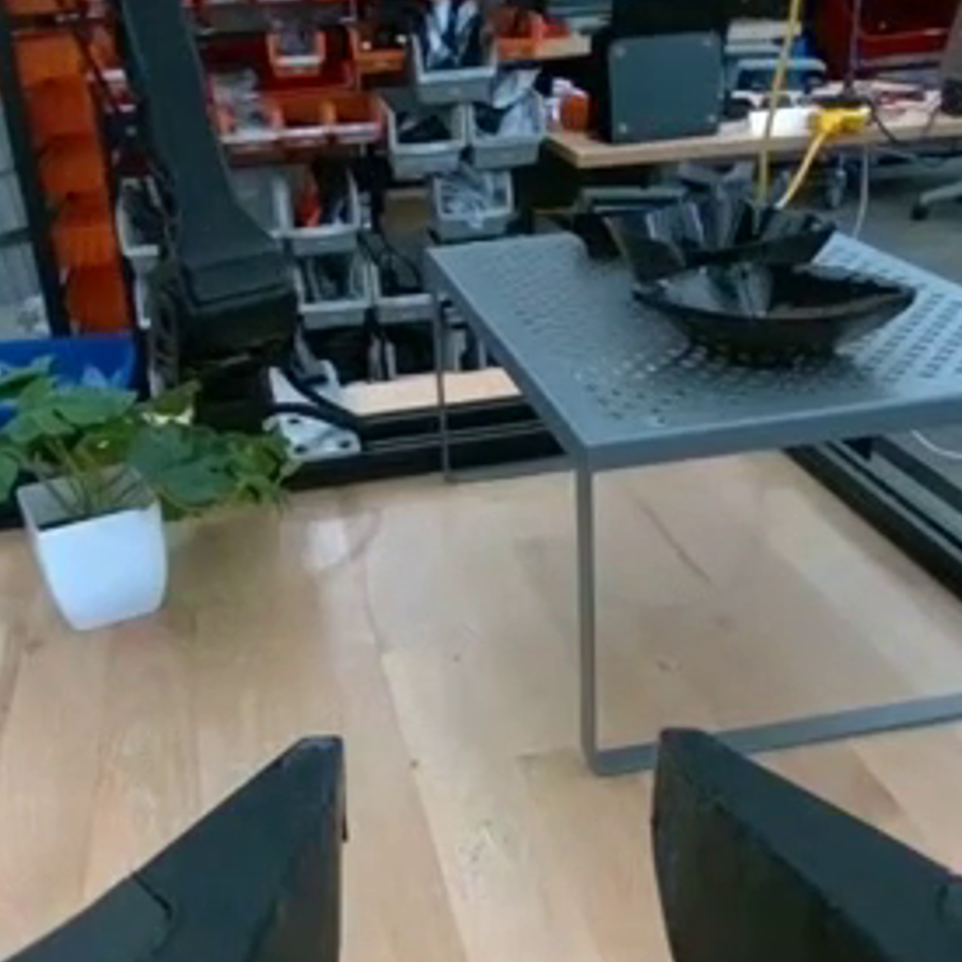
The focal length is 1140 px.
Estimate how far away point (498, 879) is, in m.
0.438
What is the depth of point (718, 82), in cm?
219.1
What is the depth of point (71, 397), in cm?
57.0
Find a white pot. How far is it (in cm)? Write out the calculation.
Location: (99, 554)
Endpoints: (38, 563), (163, 528)
Apparent size = √((163 − 38)² + (563 − 528)²) = 130 px
Physical size ≈ 6.7 cm
Depth = focal length × physical size / apparent size = 1140 × 6.7 / 130 = 58.8 cm
